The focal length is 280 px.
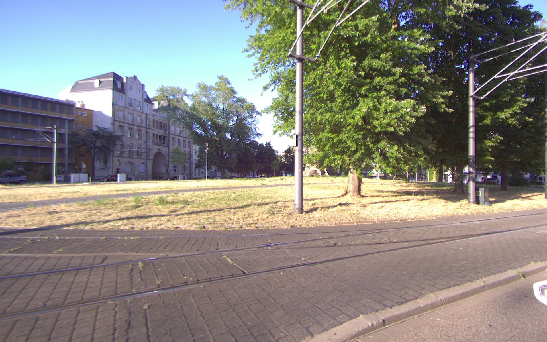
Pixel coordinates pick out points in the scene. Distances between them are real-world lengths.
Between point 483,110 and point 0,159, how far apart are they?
61.1 meters

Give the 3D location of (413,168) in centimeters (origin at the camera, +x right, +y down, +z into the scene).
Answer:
(632, -21, 1289)

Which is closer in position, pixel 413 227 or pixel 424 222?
pixel 413 227

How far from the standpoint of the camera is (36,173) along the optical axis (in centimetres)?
5686

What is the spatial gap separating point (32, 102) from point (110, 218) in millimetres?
66572

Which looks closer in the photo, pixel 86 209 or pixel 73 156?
pixel 86 209

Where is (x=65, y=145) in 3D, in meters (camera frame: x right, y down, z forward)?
(-40.10, -5.00, 53.43)

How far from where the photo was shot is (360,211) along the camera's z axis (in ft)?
31.7

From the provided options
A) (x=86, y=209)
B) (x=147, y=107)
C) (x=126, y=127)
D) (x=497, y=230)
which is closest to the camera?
(x=497, y=230)

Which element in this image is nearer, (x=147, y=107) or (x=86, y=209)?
(x=86, y=209)

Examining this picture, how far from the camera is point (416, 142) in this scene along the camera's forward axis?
12228 millimetres

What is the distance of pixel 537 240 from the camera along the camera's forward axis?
6488 mm

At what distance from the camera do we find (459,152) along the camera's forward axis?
17275 millimetres

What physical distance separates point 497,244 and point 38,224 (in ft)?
36.6

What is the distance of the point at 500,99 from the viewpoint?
17269mm

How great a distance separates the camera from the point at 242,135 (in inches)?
2429

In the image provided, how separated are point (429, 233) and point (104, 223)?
859 cm

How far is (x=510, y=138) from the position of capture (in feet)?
70.1

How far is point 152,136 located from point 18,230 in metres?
78.1

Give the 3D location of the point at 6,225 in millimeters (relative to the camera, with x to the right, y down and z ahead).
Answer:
(-7040, 1323, 7351)

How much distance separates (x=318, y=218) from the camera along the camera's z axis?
853 cm

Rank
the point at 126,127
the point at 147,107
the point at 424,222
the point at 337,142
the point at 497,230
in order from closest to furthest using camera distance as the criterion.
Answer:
the point at 497,230 → the point at 424,222 → the point at 337,142 → the point at 126,127 → the point at 147,107

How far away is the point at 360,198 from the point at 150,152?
2936 inches
